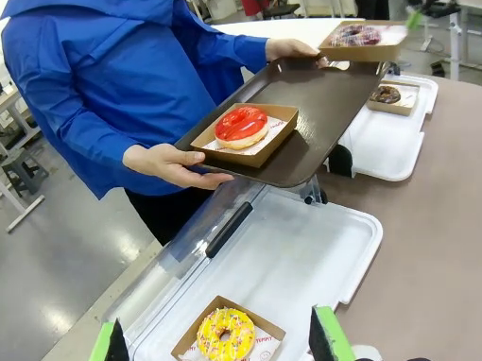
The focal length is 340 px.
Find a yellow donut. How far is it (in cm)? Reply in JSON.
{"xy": [234, 321], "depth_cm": 52.3}
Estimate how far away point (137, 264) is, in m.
2.050
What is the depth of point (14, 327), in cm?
203.1
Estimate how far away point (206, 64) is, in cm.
84.6
